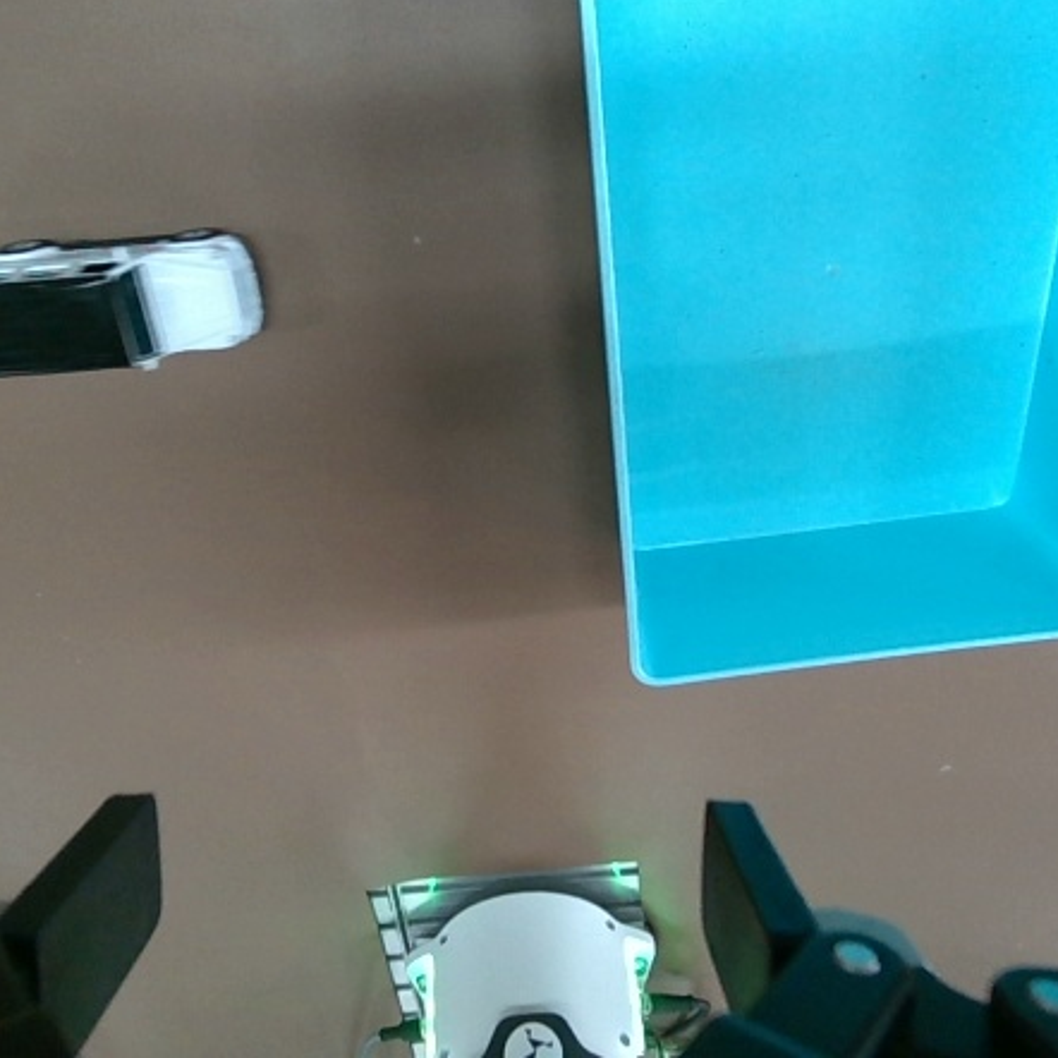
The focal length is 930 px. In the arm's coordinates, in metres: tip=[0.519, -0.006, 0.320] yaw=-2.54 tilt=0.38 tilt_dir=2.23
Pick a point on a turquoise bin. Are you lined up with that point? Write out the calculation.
Turquoise bin: pixel (922, 161)
Where the gripper would land: (455, 295)
Error right in the picture ≈ 0.215 m
Error up in the picture ≈ 0.062 m
Picture right, in the arm's axes = (cos(yaw), sin(yaw)) = (cos(-2.54), sin(-2.54)) = (-0.824, -0.566)
Picture up, in the arm's axes = (-sin(yaw), cos(yaw)) = (0.566, -0.824)
Move = error right × picture right + error up × picture up = 0.215 × (-0.824, -0.566) + 0.062 × (0.566, -0.824) = (-0.142, -0.173) m
Target = tip + move = (0.519, -0.006) + (-0.142, -0.173) = (0.377, -0.179) m
Distance to move = √((-0.142)² + (-0.173)²) = 0.224 m
Lined up (within 0.02 m)? 0.224 ≥ 0.02, so no
